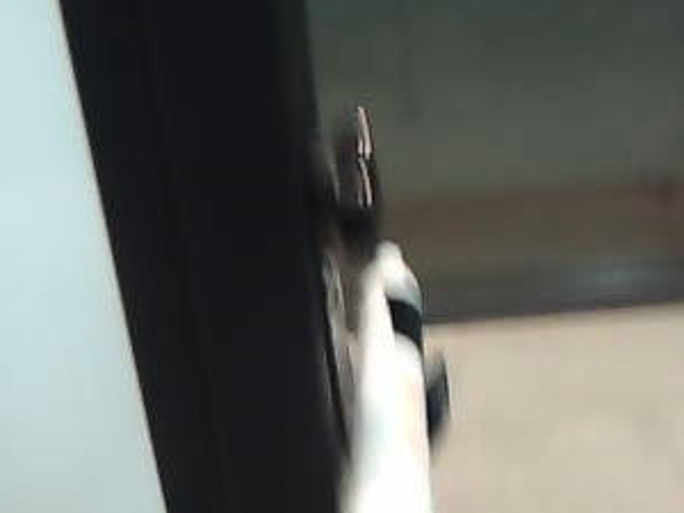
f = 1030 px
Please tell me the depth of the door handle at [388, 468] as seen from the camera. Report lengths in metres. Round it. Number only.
0.2
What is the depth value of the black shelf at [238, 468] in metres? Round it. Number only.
0.2
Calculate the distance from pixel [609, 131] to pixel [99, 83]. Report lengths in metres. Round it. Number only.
1.9
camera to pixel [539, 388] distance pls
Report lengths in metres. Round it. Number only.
1.9
